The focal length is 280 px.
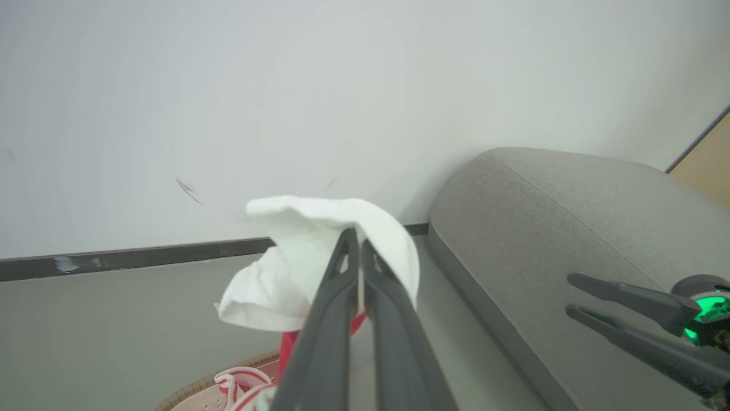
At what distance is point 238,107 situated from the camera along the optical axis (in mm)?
391

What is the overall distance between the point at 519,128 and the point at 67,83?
788 mm

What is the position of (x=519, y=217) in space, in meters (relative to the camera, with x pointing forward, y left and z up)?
(0.490, -0.272, -0.032)

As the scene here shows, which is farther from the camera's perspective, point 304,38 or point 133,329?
point 133,329

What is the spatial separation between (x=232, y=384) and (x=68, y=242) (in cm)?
37.9

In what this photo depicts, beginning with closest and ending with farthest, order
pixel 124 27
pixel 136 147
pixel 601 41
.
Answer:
pixel 124 27, pixel 136 147, pixel 601 41

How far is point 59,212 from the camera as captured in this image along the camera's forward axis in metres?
0.385

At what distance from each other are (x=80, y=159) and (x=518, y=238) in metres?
0.669

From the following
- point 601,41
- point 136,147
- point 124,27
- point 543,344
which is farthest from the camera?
point 601,41

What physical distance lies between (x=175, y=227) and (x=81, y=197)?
5.29 inches

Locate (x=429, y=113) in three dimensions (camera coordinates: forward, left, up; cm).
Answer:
(52.7, -12.2, 16.2)

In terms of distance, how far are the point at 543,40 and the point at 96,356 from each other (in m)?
0.894

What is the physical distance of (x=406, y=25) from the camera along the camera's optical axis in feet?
1.319

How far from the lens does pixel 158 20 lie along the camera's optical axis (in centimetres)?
29.5

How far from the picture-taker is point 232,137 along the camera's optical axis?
0.418 m

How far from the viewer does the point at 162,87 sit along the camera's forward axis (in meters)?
0.339

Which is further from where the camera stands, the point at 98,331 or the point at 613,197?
the point at 613,197

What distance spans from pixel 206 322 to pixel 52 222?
271 millimetres

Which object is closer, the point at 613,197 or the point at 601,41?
the point at 613,197

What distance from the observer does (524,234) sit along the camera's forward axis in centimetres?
48.1

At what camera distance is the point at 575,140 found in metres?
0.795

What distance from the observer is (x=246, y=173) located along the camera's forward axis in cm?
46.7

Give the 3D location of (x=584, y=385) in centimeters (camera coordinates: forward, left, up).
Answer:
(40.1, -33.0, -27.7)
